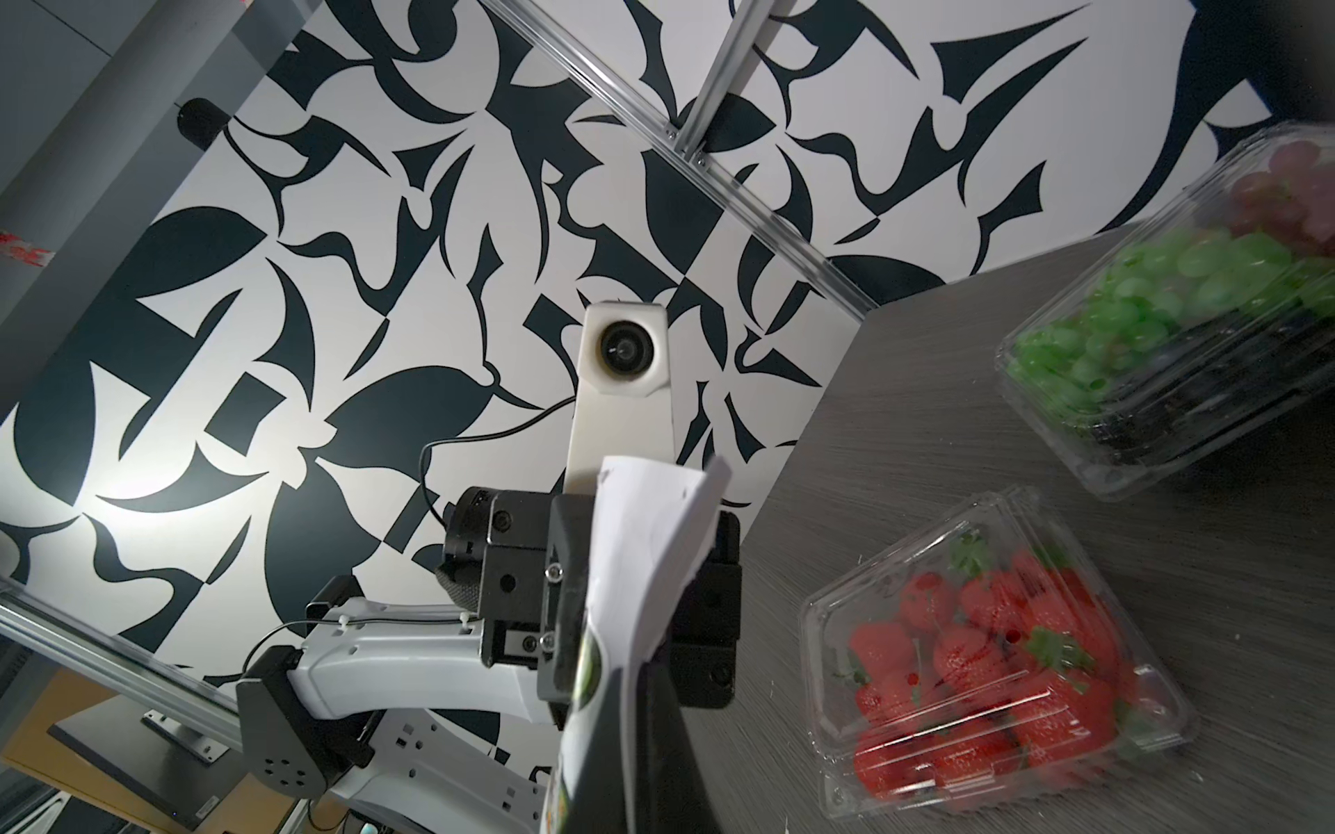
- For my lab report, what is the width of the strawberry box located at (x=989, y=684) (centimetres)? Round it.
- 21 centimetres
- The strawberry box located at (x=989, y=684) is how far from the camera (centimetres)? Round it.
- 27 centimetres
